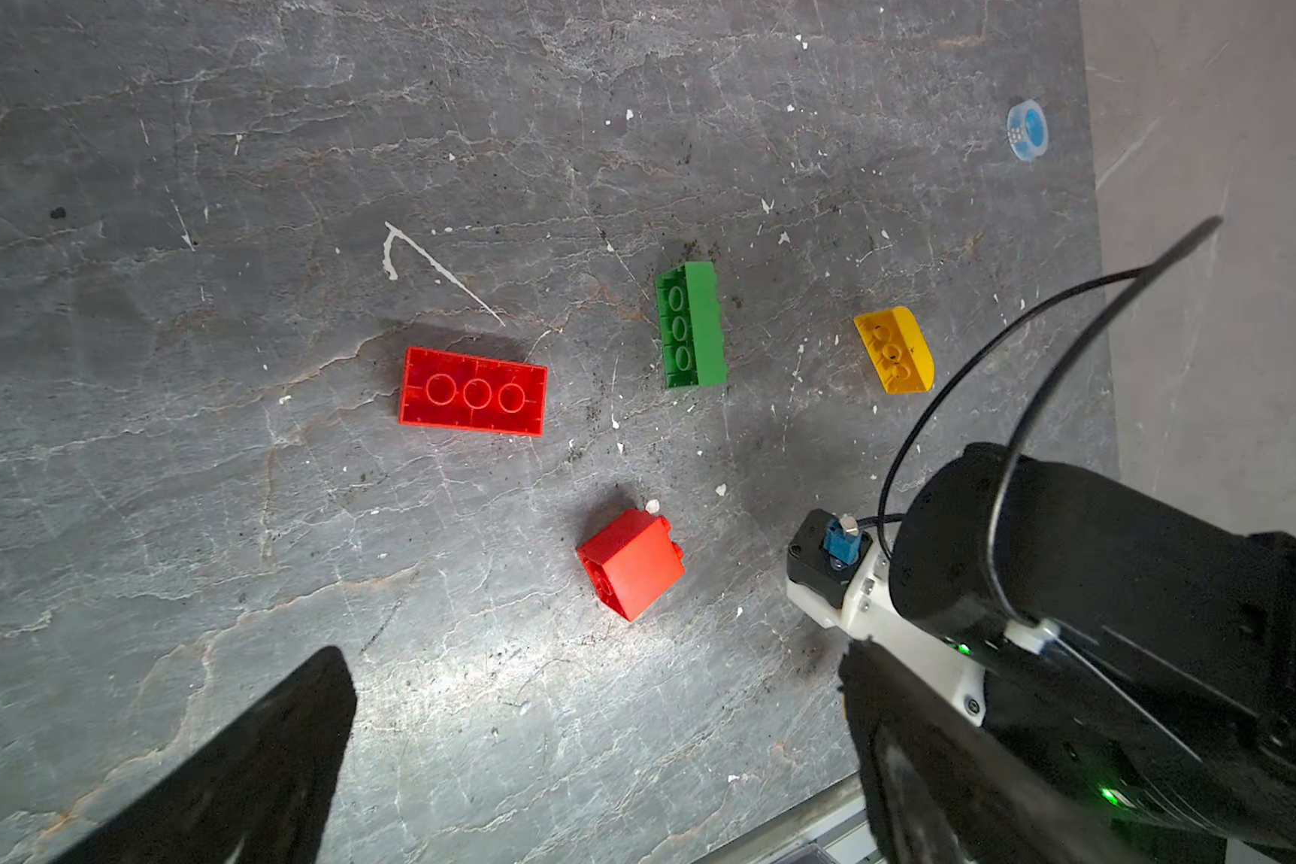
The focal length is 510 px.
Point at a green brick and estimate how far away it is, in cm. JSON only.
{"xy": [691, 325], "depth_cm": 27.3}
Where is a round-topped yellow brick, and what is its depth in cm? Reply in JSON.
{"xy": [894, 349], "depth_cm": 36.9}
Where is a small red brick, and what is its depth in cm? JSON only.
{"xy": [632, 564], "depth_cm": 24.7}
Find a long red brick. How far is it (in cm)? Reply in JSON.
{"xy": [473, 390], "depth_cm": 23.1}
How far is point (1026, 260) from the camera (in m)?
0.497
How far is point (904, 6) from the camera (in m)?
0.427
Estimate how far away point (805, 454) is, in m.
0.348
